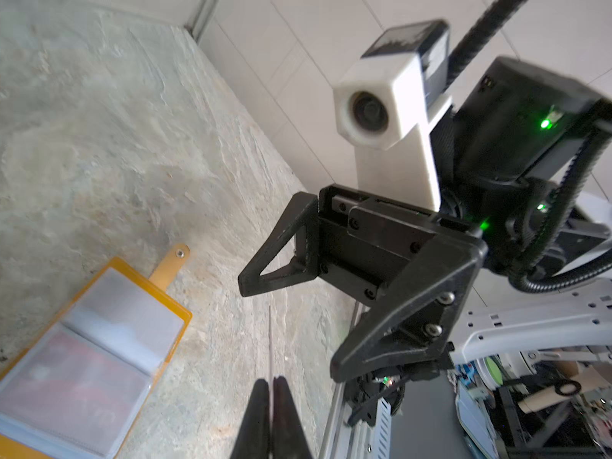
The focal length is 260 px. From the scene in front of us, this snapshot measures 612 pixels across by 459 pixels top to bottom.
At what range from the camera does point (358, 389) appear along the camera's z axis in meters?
0.424

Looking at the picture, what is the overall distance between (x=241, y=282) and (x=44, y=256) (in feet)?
0.696

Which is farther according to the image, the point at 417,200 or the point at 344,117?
the point at 417,200

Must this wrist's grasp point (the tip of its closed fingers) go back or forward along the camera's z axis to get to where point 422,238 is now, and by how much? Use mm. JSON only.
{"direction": "forward", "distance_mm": 56}

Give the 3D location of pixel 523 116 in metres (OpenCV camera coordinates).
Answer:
(0.120, -0.058, 0.168)

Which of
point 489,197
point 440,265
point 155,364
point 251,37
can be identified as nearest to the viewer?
point 440,265

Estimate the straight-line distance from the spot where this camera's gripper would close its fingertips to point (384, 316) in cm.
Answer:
5.9

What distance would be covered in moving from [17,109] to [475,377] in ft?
3.637

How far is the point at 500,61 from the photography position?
180 millimetres

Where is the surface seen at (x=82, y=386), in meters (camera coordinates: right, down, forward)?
(-0.181, 0.119, 0.176)

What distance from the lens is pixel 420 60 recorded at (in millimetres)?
114

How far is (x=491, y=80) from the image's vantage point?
181 millimetres

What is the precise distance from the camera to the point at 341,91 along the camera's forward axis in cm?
13.1

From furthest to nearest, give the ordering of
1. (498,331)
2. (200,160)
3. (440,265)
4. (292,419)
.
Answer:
1. (200,160)
2. (498,331)
3. (440,265)
4. (292,419)

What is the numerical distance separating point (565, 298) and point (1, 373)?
590mm

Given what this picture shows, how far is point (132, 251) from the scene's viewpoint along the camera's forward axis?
26.8 centimetres

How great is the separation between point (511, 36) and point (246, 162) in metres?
0.522

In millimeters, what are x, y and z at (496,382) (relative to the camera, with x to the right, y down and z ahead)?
(536, 411, 798)

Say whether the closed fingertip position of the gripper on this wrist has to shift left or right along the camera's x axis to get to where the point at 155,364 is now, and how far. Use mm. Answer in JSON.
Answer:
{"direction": "left", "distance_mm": 132}

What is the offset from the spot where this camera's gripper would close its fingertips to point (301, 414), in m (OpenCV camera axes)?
(0.007, 0.178, 0.248)

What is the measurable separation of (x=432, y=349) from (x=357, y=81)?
136 millimetres

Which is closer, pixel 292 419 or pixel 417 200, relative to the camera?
pixel 292 419

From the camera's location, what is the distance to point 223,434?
0.820 feet

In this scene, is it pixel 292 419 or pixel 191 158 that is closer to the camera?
pixel 292 419

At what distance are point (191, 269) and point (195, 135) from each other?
253 millimetres

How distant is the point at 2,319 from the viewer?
16.6cm

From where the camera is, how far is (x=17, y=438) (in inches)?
5.58
